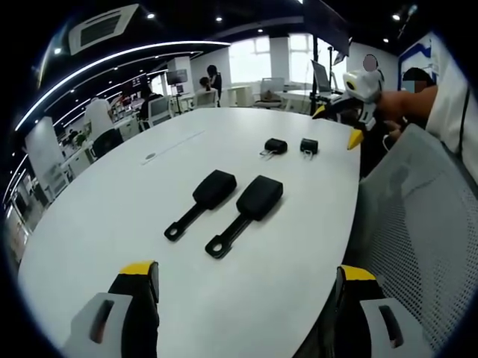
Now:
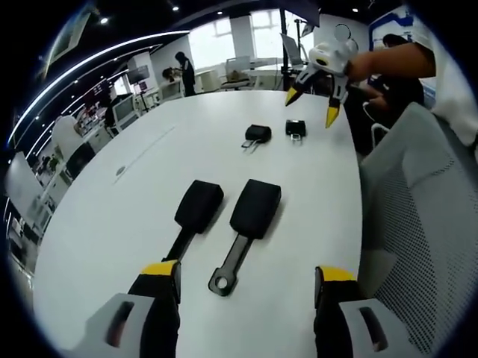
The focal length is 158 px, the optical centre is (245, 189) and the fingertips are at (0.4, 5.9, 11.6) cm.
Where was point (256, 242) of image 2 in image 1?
[254, 222]
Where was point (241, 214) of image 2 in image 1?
[246, 199]
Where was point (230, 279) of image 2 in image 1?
[225, 245]
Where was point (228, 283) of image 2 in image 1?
[223, 249]
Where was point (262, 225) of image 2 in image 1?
[262, 210]
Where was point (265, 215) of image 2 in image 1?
[266, 203]
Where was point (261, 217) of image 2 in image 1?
[262, 204]
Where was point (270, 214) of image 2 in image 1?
[271, 203]
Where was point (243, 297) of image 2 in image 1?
[232, 262]
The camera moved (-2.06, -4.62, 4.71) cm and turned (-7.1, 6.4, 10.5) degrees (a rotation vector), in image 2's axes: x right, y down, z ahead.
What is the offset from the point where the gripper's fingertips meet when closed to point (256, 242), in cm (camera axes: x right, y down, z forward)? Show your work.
In image 1: (254, 222)
Lens distortion: small
Without the rotation = (254, 222) rotated by (7.1, -6.4, -10.5) degrees = (240, 201)
Parallax in y = 201 - 242 = -41 px
Pixels from centre = 201 - 189 = 12 px
Depth = (focal length × move down - pixels from centre × move ahead) / parallax = (158 × (-4.62) - 12 × 4.71) / (-41) = (-729.96 - 56.52) / (-41) = -786.48 / (-41) = 19.2 cm
Right of the camera ≈ 1.4 cm
Down from the camera ≈ 6.6 cm
Offset = (right, down, depth) - fingertips = (1.4, 6.6, 19.2) - (0.4, 5.9, 11.6) = (1.0, 0.7, 7.6) cm
Between the fingers? no
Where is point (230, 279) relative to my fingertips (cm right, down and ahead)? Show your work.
In image 1: (225, 245)
Lens distortion: too large to triangulate
Depth ≈ 16.0 cm
Right of the camera ≈ -1.7 cm
Down from the camera ≈ 10.3 cm
Offset = (right, down, depth) - fingertips = (-1.7, 10.3, 16.0) - (0.4, 5.9, 11.6) = (-2.1, 4.4, 4.4) cm
Between the fingers? no
